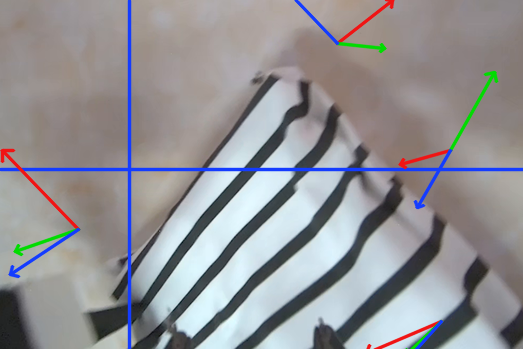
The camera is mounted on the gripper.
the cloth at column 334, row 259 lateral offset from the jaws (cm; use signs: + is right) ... 3.7
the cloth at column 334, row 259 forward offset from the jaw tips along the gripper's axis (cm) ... 5.3
